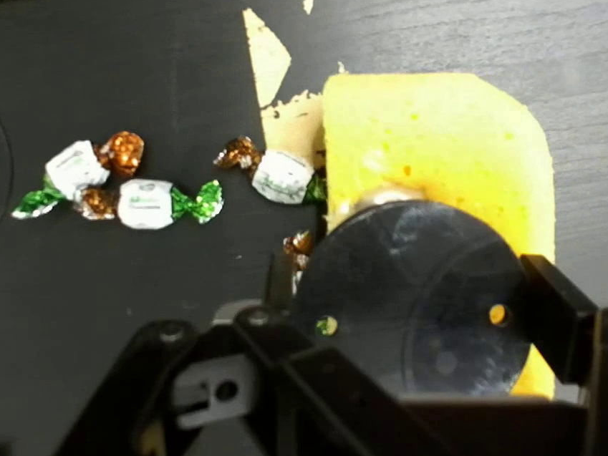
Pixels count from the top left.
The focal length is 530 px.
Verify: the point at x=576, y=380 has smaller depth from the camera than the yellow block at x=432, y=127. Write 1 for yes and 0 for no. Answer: 1
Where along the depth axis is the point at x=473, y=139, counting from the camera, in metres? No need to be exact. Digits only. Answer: 0.18
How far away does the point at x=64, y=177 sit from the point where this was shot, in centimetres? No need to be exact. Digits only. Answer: 22
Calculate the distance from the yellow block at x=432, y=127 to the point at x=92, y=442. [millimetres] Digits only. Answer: 142
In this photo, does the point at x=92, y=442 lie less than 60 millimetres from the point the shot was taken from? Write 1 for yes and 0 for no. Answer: 0
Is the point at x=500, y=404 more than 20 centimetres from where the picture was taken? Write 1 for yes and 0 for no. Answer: 0
